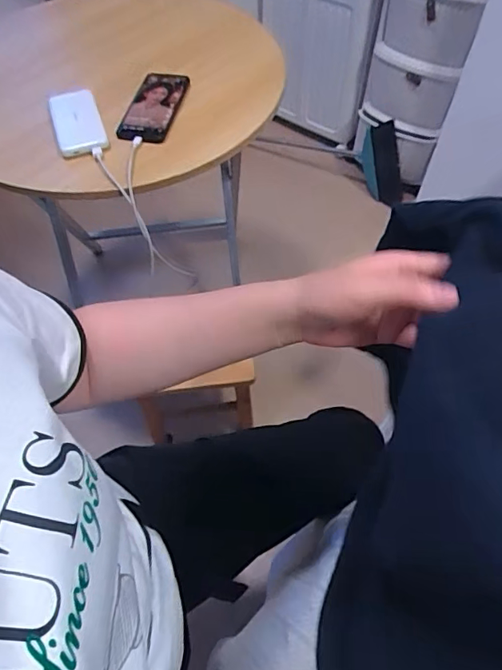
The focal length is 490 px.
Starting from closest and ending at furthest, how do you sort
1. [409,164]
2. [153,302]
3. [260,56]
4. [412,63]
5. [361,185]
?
[153,302] < [260,56] < [412,63] < [409,164] < [361,185]

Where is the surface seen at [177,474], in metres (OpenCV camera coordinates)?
(-0.098, 0.185, 0.649)

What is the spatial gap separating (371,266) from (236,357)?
0.14m

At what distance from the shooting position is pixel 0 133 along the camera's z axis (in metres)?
0.78

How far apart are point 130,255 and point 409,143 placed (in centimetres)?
99.6

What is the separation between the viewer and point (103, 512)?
298 millimetres

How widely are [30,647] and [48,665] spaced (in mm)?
13

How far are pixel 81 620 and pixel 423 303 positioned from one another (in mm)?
276

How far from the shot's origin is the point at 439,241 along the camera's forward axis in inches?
14.68

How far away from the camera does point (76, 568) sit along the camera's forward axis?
263mm

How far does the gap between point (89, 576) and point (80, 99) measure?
0.74 m

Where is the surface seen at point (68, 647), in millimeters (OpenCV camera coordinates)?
(-93, 159, 250)

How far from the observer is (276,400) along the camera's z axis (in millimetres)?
1427

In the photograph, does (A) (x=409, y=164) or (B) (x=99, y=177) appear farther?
(A) (x=409, y=164)

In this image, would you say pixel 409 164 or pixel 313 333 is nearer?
pixel 313 333

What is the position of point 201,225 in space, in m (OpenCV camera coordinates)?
(-0.160, -0.357, 1.595)

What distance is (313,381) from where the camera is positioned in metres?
1.40

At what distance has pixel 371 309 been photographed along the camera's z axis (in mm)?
343

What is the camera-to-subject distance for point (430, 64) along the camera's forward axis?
141.5 cm

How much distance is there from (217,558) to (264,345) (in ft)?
1.23

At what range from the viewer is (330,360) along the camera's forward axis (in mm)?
1367

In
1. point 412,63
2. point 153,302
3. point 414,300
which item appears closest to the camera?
point 414,300
